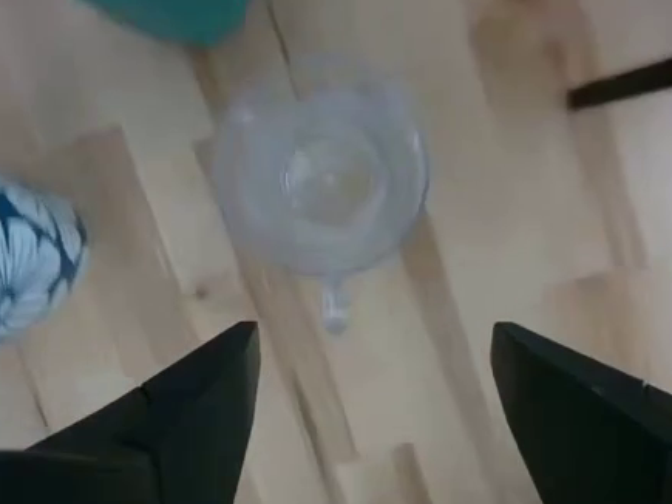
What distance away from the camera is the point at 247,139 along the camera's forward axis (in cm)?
24.9

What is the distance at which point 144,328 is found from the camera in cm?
26.0

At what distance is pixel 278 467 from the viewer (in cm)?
26.8

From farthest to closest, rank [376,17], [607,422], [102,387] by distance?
[102,387] → [376,17] → [607,422]

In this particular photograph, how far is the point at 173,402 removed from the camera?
0.07 metres

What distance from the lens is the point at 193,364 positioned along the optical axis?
7.9 cm

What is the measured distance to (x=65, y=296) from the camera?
0.24 metres

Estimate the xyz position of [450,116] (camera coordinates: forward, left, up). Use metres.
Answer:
(0.249, -0.057, 0.067)

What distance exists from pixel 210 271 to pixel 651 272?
228 millimetres

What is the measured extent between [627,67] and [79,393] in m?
0.33

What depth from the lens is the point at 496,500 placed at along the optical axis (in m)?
0.27

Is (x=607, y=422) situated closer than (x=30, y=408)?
Yes

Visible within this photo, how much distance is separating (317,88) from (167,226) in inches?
4.00

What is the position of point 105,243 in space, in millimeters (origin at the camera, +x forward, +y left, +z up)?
(255, 117, 4)

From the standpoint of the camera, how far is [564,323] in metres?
0.26

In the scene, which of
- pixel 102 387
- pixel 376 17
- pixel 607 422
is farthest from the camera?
pixel 102 387

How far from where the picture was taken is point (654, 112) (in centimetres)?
24.9

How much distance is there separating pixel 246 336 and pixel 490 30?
0.21 m

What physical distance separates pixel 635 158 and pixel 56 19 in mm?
295

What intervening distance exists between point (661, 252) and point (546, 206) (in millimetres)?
67

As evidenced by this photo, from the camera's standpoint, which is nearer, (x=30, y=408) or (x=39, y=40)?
(x=39, y=40)

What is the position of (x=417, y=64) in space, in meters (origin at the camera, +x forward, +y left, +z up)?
(0.246, -0.040, 0.092)

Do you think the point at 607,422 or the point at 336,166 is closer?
the point at 607,422
